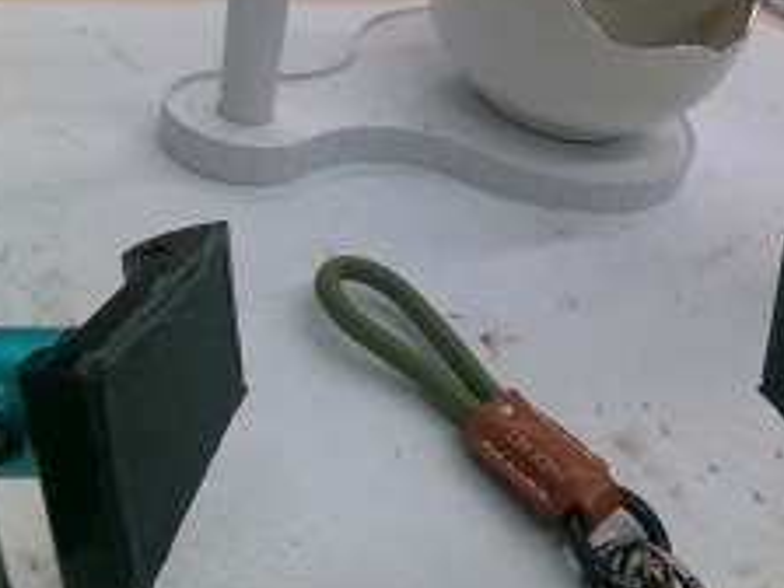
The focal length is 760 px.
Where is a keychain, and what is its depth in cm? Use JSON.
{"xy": [642, 586], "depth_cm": 17.0}
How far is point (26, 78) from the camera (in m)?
0.281
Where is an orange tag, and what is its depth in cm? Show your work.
Pixel: (526, 446)
Endpoints: (485, 406), (604, 518)
Size in the image = sqrt((604 - 485)^2 + (518 - 406)^2) = 163 px
Physical size: about 3.9 cm
Depth = focal length * physical size / size in the image = 760 * 3.9 / 163 = 18.2 cm
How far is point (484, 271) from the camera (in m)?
0.260
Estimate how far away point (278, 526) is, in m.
0.166
